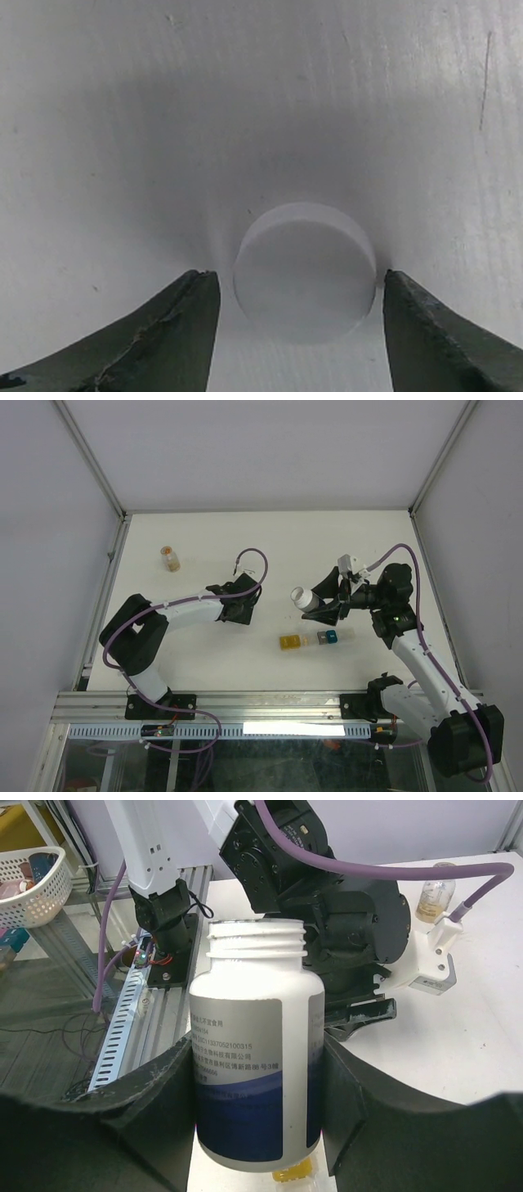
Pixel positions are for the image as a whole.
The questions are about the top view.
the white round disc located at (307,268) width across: 1.5 inches.
